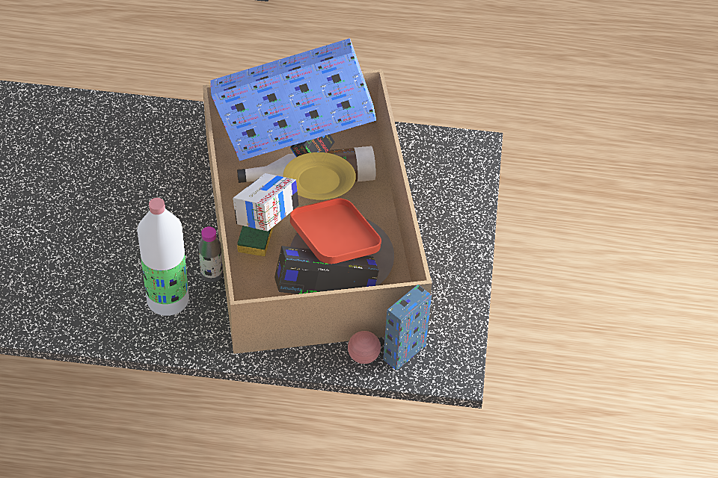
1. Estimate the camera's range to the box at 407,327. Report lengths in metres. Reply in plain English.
The box at 407,327 sits 2.98 m from the camera.
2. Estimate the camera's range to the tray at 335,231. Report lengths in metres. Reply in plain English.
The tray at 335,231 sits 3.16 m from the camera.
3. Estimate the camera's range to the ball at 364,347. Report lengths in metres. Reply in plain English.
The ball at 364,347 sits 3.04 m from the camera.
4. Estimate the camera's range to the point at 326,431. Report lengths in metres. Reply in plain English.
The point at 326,431 sits 3.77 m from the camera.
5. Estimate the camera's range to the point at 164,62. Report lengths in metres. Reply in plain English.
The point at 164,62 sits 4.55 m from the camera.
